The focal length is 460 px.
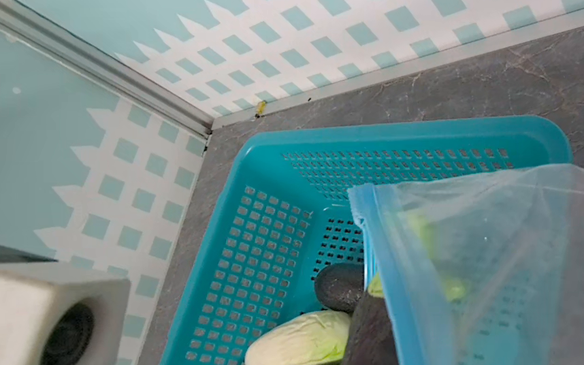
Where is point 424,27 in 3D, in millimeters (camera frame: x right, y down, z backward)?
(150, -163, -500)

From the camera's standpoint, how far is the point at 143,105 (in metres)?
0.845

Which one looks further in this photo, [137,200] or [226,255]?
[137,200]

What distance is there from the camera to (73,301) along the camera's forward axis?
12.8 cm

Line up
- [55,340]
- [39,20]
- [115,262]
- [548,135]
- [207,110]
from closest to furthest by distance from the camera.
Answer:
[55,340]
[548,135]
[39,20]
[115,262]
[207,110]

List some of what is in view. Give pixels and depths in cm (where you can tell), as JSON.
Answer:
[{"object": "cabbage", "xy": [295, 354], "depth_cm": 42.1}, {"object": "zipper", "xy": [406, 364]}]

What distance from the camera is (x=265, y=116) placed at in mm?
740

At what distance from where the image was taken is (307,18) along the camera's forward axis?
22.08 inches

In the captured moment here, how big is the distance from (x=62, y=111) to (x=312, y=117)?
1.242 feet

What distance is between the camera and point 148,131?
0.850 metres

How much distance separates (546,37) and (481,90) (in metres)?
0.078

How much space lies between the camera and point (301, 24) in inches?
22.62

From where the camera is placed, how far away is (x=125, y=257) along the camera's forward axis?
0.808m

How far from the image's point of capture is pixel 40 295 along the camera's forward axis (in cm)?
12.2

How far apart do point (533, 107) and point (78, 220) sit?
65.8 cm

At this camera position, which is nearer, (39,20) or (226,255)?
(226,255)

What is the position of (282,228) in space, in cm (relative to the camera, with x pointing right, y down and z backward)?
(-0.5, 4.7, -52.0)

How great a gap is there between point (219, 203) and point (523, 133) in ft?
1.047
